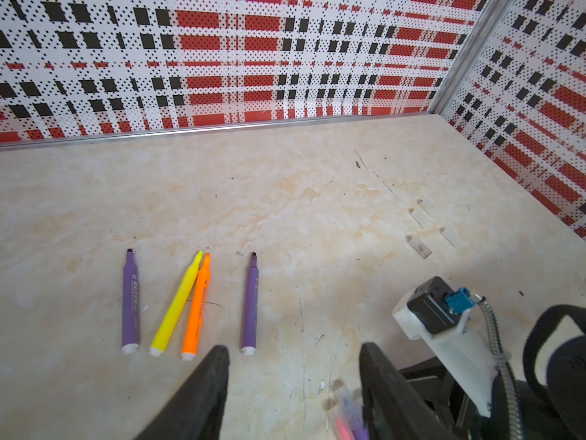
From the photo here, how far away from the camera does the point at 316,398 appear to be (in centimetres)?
26.6

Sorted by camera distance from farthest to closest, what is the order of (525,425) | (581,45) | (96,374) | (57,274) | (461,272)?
(581,45) → (461,272) → (57,274) → (96,374) → (525,425)

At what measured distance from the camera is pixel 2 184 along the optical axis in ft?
1.17

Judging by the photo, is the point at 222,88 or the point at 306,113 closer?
the point at 222,88

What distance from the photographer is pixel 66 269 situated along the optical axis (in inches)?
11.91

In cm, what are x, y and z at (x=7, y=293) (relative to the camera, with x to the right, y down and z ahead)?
(-32.1, 7.7, 27.7)

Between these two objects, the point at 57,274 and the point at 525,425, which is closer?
the point at 525,425

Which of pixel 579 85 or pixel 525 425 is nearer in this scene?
pixel 525 425

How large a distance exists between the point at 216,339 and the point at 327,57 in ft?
1.85

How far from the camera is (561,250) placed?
468 mm

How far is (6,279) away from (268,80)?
0.52 meters

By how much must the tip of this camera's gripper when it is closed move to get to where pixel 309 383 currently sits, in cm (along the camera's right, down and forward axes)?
(1.8, 11.9, 17.8)

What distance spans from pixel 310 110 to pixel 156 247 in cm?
48.6

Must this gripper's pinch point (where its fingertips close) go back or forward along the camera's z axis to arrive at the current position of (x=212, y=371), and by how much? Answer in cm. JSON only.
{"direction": "back", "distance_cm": 1.8}

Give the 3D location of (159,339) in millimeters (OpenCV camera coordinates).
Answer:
(-142, 119, 265)

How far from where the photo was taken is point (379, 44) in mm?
571

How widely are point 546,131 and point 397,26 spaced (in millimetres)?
407

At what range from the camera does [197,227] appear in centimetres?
36.7

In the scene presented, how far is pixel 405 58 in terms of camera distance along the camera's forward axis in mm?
621

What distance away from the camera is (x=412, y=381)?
259 mm

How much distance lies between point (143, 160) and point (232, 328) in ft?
1.04

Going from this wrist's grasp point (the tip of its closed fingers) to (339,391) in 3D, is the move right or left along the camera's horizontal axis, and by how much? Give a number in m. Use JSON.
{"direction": "right", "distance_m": 0.051}

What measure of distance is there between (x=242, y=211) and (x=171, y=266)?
12.8 centimetres

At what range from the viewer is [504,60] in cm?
60.3

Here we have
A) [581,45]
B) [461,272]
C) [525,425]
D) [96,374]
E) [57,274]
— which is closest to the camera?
[525,425]

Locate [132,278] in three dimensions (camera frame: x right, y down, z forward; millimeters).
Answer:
(-194, 66, 298)

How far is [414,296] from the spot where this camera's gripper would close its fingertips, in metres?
0.15
